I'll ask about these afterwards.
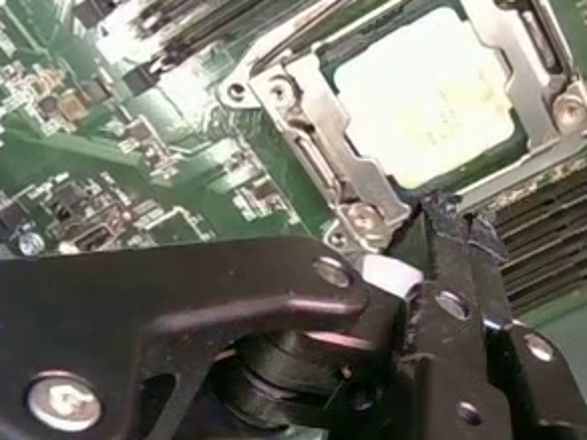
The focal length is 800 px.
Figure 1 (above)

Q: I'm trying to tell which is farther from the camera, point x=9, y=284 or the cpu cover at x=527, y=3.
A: The cpu cover at x=527, y=3.
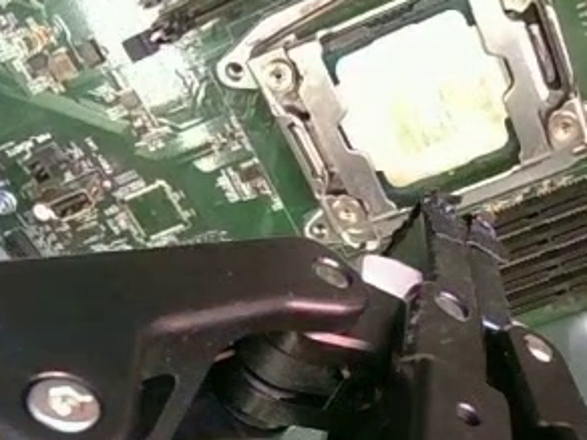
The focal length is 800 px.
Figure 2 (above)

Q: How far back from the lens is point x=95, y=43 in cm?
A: 23.8 centimeters.
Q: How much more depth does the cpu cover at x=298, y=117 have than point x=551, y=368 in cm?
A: 12.0 centimeters.
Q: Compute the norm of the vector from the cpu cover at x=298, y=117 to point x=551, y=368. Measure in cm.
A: 13.5 centimeters.
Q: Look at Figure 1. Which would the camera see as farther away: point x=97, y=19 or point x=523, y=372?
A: Point x=97, y=19.
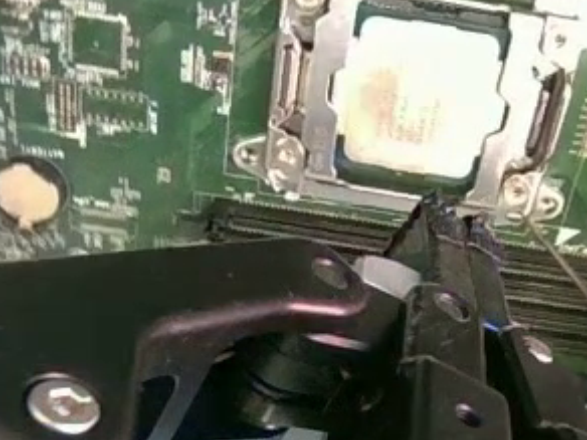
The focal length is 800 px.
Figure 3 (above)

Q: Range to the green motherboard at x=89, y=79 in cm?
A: 24.3 centimeters.
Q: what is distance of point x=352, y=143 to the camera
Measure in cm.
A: 23.4 centimeters.
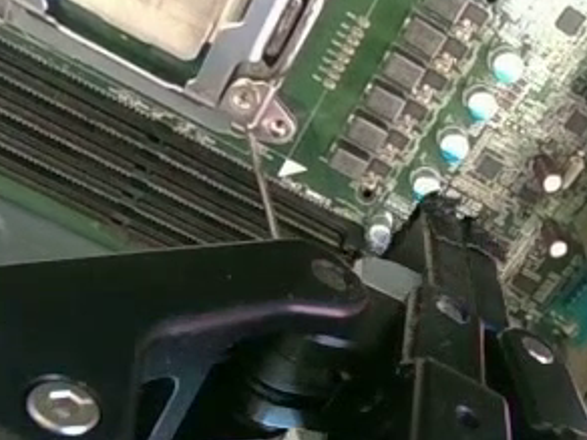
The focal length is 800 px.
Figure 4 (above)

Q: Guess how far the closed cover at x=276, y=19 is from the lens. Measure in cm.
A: 21.4 centimeters.
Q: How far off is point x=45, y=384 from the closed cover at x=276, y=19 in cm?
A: 15.7 centimeters.
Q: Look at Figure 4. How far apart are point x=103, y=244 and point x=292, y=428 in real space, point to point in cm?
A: 16.3 centimeters.
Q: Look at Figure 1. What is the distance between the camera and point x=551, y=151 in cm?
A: 23.3 centimeters.
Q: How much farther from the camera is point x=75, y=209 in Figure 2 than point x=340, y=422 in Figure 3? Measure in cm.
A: 15.2 centimeters.
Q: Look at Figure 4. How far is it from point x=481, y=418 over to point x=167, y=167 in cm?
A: 16.7 centimeters.
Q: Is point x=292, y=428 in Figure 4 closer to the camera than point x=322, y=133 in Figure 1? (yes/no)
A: Yes.
